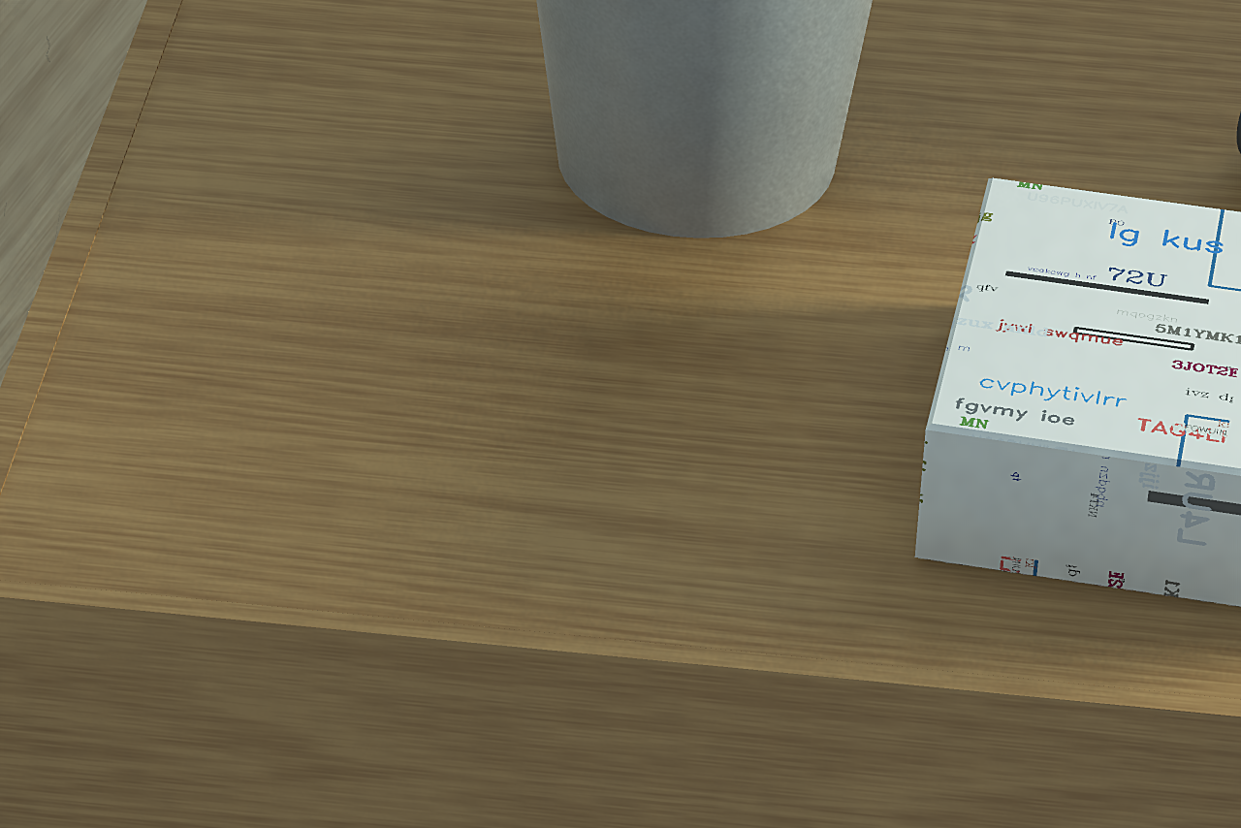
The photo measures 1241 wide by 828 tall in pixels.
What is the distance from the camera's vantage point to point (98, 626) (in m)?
0.679

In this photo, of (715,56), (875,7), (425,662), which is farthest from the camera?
(875,7)

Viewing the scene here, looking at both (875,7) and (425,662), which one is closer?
(425,662)

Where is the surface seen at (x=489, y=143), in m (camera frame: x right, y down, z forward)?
(-0.023, -0.048, 0.778)

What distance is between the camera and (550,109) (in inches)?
30.98

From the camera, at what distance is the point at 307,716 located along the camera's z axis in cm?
68.5

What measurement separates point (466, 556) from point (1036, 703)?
93mm

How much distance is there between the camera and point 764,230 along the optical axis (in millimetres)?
759

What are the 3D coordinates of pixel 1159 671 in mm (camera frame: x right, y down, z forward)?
(83, 40, 670)

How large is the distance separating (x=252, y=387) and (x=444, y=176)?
0.225 ft

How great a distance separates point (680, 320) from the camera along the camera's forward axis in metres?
0.738

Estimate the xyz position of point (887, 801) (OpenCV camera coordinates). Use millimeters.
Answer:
(42, 61, 681)

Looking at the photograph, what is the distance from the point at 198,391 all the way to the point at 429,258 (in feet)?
0.175

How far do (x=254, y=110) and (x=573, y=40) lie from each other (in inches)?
2.94

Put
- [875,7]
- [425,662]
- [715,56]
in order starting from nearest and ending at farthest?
[425,662], [715,56], [875,7]

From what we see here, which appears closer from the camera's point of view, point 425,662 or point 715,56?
point 425,662

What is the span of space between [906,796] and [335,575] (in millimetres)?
96

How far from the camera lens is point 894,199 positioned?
76.7 cm

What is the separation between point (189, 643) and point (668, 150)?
0.420ft

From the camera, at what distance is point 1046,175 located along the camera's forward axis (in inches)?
30.48

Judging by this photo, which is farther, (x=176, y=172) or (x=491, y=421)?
(x=176, y=172)

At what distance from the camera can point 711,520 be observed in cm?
69.6

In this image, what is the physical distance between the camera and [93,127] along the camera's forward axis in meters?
1.516
